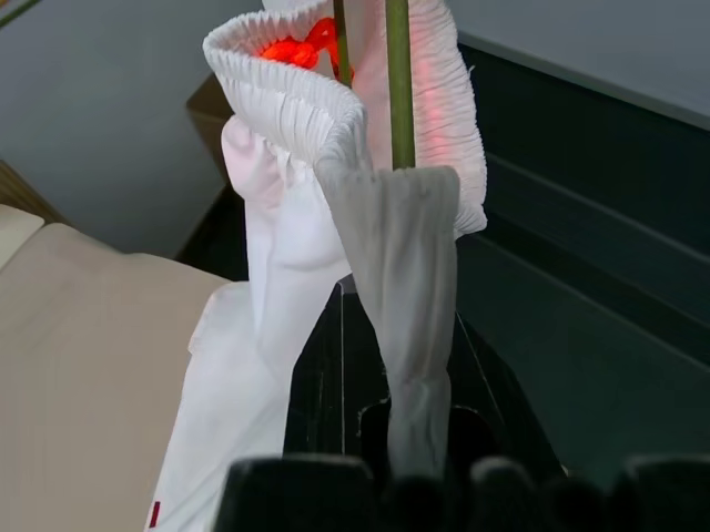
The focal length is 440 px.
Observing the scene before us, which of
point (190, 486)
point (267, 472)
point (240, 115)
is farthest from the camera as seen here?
point (190, 486)

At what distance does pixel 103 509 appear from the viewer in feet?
0.951

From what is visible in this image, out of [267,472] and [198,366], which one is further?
[198,366]

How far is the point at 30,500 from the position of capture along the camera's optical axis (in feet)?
0.978

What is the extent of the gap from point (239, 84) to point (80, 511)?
315mm

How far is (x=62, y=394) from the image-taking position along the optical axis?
1.114 feet

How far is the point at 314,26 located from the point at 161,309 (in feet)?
0.997

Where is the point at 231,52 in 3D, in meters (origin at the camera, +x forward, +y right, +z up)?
(0.117, -0.031, 0.057)

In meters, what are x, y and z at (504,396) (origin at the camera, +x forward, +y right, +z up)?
(0.063, 0.023, -0.019)

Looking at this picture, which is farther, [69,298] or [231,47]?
[69,298]

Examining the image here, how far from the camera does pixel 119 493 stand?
294 mm

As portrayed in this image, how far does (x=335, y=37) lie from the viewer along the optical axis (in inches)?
5.27

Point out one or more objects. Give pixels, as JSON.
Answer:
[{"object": "thin olive wire hanger", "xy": [398, 90]}]

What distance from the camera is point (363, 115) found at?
91 mm

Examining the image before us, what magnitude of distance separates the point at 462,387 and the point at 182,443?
296 mm

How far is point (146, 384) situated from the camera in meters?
0.336

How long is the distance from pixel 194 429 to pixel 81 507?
0.088 metres

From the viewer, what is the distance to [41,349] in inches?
14.29
